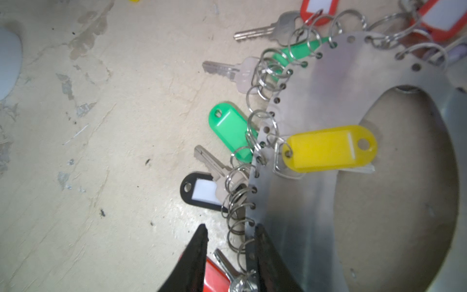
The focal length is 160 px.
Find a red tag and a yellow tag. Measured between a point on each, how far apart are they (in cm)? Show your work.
Red tag: pixel (305, 13), depth ≈ 11.4 cm
Yellow tag: pixel (341, 147), depth ≈ 9.1 cm
Offset across the image ≈ 8.7 cm
Depth offset = 11.4 - 9.1 = 2.3 cm
Straight-line distance = √(offset across the image² + depth offset²) = √(8.7² + 2.3²) = 9.0 cm
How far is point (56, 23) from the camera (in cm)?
19.3
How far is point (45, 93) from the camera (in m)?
0.187
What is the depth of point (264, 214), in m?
0.105
